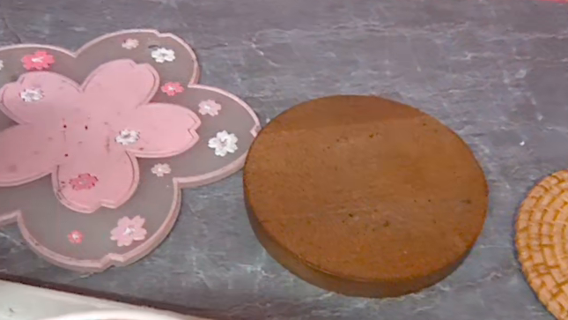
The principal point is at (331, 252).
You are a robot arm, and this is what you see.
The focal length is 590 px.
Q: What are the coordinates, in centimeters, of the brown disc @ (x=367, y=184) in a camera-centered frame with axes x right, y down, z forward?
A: (1.7, -2.4, 26.5)
